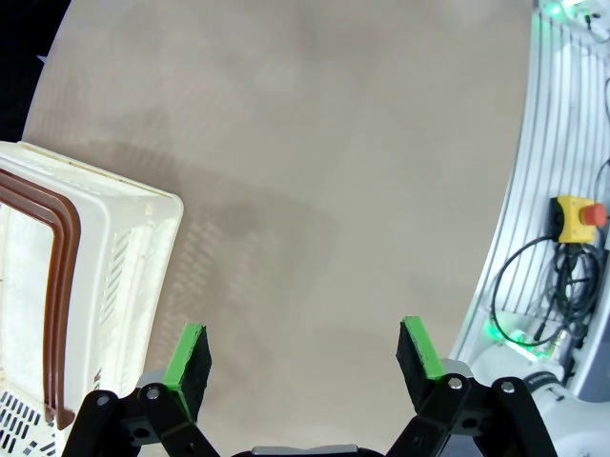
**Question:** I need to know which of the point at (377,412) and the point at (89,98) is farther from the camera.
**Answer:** the point at (377,412)

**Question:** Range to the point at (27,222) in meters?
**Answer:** 0.335 m

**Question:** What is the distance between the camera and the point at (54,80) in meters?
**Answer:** 0.316 m

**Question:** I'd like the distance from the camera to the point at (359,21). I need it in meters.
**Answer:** 0.329 m

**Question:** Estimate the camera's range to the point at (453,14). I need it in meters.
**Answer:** 0.331 m

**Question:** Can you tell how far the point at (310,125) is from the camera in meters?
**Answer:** 0.342 m

